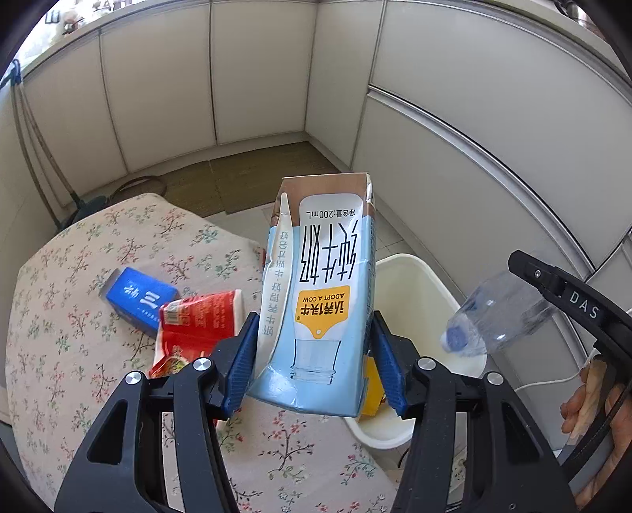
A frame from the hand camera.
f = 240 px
(1) In this image, which is closer: the spot at pixel x=255, y=157 or the spot at pixel x=309, y=424?
Solution: The spot at pixel x=309, y=424
(2) Compute the depth of the spot at pixel x=156, y=268 in camera coordinates. I need it in mm.
Solution: 304 mm
(3) closer to camera: the spot at pixel x=293, y=276 or the spot at pixel x=287, y=116?
Solution: The spot at pixel x=293, y=276
(4) whats closer to the camera the spot at pixel x=267, y=106 or the spot at pixel x=179, y=287
Solution: The spot at pixel x=179, y=287
(5) How far do you reckon the spot at pixel x=309, y=424 is from the spot at pixel x=156, y=268, in mm?
Solution: 292 mm
(6) How long would a straight line from the spot at pixel x=293, y=276 to the spot at pixel x=287, y=116 be, in mm?
Solution: 1028 mm
(7) The spot at pixel x=179, y=287 and the spot at pixel x=267, y=106: distance, in mm?
Solution: 861 mm
